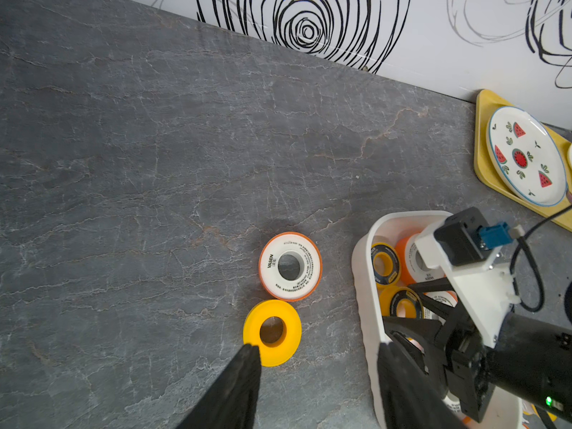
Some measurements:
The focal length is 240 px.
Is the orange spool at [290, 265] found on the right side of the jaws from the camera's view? no
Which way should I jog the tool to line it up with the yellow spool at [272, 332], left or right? left
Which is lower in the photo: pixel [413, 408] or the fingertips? pixel [413, 408]
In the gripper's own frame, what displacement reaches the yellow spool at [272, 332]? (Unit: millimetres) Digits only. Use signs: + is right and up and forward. (-49, -134, 118)
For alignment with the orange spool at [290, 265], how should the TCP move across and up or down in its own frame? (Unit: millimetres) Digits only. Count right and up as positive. (-34, -91)
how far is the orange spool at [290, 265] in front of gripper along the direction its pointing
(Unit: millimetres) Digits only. 171
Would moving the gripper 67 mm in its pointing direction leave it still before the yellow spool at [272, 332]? yes
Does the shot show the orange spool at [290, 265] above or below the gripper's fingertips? above
